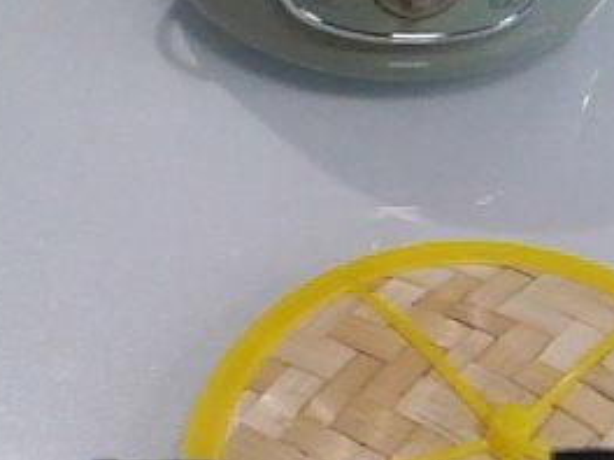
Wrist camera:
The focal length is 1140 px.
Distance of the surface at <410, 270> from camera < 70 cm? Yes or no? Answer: yes
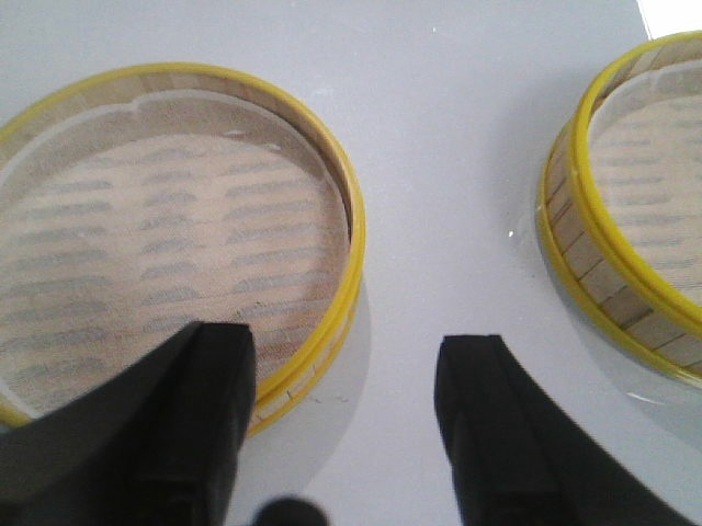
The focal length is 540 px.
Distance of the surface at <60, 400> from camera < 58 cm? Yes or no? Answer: yes
